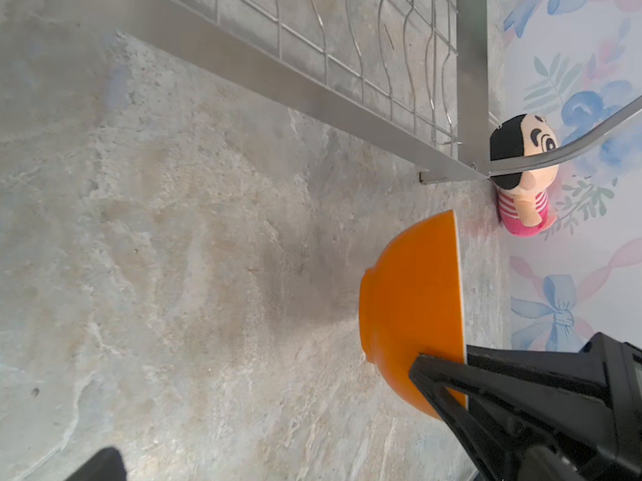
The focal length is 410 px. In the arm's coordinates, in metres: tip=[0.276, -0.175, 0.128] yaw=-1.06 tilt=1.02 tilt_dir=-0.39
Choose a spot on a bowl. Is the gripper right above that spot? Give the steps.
Bowl: pixel (413, 298)
Where the gripper would land: (91, 385)
Error right in the image ≈ 0.114 m
Error up in the image ≈ 0.030 m
Image right, in the arm's axes = (cos(yaw), sin(yaw)) = (cos(-1.06), sin(-1.06)) = (0.489, -0.872)
Image up, in the arm's axes = (-sin(yaw), cos(yaw)) = (0.872, 0.489)
Move = error right × image right + error up × image up = 0.114 × (0.489, -0.872) + 0.030 × (0.872, 0.489) = (0.082, -0.085) m
Goal = tip + move = (0.276, -0.175) + (0.082, -0.085) = (0.358, -0.260) m
Length of the move = √(0.082² + (-0.085)²) = 0.118 m
Lined up (within 0.02 m)? 0.118 ≥ 0.02, so no
